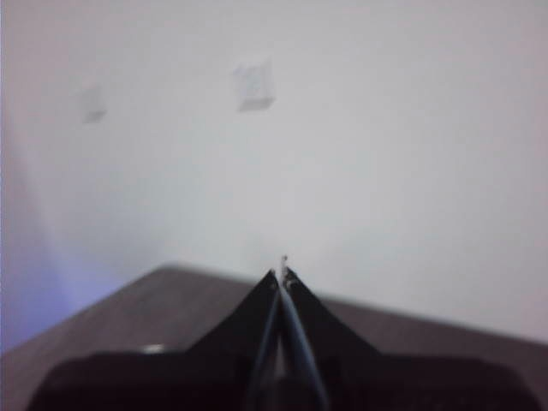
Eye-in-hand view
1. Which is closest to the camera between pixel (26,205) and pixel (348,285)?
pixel (348,285)
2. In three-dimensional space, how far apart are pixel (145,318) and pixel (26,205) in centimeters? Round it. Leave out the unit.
88
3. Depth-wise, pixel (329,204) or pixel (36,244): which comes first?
pixel (329,204)
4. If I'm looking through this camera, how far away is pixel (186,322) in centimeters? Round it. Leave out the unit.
88
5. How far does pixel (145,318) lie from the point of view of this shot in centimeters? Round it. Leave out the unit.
91
